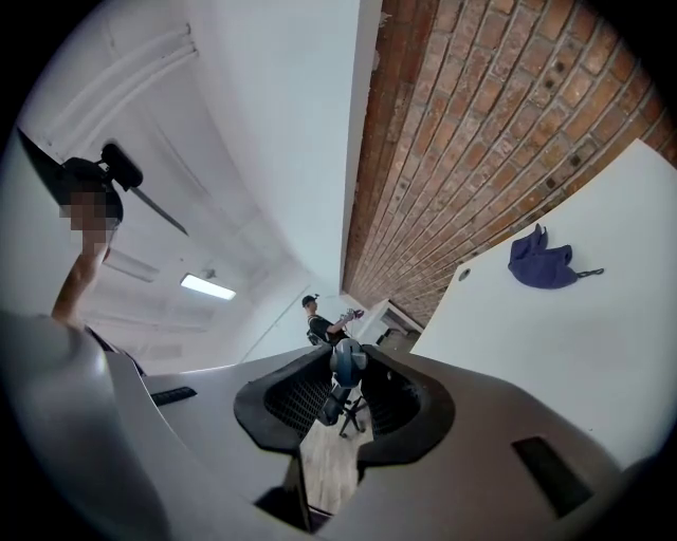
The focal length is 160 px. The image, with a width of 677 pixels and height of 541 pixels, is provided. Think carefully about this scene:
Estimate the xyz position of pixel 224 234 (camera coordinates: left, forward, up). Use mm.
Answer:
(1855, 2124, 519)

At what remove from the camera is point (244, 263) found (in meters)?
2.96

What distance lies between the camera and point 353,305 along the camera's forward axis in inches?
131.07

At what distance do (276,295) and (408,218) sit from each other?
3.46 m

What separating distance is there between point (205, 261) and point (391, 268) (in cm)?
277.5

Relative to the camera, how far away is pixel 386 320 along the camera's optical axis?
2.78 metres

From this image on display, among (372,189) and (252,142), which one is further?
(252,142)

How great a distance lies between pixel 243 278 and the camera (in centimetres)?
322.4

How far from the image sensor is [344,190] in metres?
0.73

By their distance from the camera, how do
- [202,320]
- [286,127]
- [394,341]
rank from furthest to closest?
[202,320], [394,341], [286,127]

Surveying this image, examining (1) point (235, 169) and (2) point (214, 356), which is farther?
(2) point (214, 356)

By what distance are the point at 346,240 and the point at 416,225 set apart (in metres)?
0.64

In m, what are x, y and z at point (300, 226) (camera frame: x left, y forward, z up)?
(0.450, 1.611, 0.427)

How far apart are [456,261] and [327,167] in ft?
2.60

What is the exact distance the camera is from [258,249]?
302.1cm

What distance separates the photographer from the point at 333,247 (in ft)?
4.71

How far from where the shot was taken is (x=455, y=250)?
0.69 m

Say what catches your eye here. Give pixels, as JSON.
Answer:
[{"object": "person", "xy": [316, 327]}]
